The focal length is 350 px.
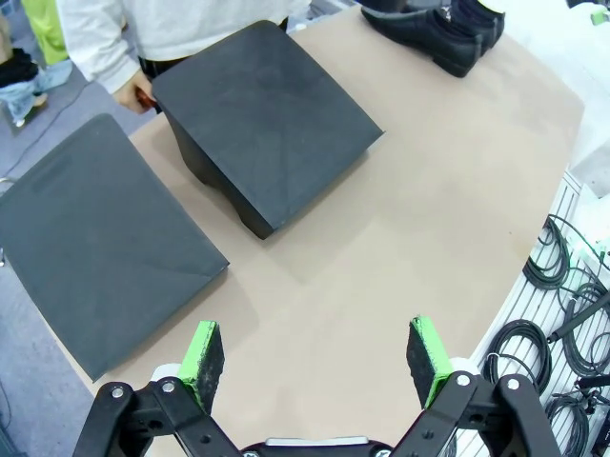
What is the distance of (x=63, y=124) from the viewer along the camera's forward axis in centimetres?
155.9

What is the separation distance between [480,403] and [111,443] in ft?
0.34

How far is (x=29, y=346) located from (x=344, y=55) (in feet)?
5.17

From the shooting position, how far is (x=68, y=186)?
33.6 centimetres

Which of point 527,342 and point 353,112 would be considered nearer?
point 353,112

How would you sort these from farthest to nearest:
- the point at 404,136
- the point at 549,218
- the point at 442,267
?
1. the point at 549,218
2. the point at 404,136
3. the point at 442,267

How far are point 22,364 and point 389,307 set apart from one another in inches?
60.24

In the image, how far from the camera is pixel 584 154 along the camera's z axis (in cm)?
74.0

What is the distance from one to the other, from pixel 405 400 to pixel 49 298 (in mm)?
447

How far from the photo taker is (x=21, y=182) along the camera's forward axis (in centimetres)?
31.9

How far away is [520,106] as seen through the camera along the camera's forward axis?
2.022 feet

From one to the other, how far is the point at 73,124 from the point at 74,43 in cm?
147.5

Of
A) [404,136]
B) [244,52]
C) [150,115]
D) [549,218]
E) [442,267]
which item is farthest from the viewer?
[150,115]

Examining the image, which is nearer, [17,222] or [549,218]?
[17,222]

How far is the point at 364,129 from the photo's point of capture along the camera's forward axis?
1.499ft

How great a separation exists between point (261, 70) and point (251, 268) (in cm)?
26.4

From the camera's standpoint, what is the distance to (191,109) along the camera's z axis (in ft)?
1.29

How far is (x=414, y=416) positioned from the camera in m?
0.38

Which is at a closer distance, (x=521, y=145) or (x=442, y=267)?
(x=442, y=267)

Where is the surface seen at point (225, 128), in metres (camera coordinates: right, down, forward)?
(-0.096, -0.125, 0.403)

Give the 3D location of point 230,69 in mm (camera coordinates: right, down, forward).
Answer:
(-98, -214, 419)

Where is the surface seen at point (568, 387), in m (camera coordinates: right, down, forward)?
(0.585, 0.346, 0.542)

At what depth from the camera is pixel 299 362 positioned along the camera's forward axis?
1.312ft
